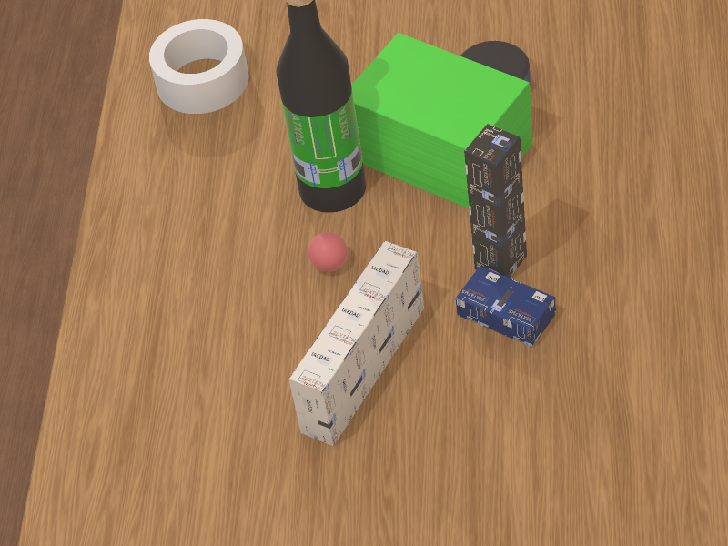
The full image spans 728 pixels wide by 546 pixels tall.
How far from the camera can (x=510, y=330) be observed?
1.952 metres

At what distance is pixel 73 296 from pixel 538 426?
535 millimetres

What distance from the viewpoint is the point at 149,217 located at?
212.6 cm

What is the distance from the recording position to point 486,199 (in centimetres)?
192.4

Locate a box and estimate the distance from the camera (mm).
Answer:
(357, 343), 1866 mm

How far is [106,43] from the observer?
3693 millimetres

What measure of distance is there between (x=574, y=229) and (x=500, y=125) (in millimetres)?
139

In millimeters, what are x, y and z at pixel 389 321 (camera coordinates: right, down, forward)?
(25, 49, 1922)

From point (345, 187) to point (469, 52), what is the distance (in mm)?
245

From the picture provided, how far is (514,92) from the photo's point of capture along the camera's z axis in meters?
2.055

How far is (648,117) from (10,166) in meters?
1.670

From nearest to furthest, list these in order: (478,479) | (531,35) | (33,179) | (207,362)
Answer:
(478,479) < (207,362) < (531,35) < (33,179)

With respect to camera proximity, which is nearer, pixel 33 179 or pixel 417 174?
pixel 417 174

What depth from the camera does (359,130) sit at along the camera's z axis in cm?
209.9

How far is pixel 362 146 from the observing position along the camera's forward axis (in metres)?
2.118

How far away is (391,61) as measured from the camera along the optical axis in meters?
2.106

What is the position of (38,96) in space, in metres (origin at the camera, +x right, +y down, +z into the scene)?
(-0.620, -0.338, 3.616)

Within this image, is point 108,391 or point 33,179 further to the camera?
point 33,179
